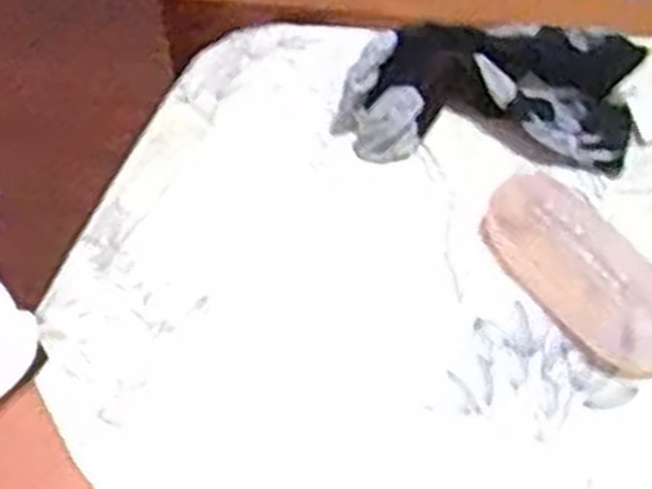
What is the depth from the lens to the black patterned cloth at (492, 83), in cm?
77.5
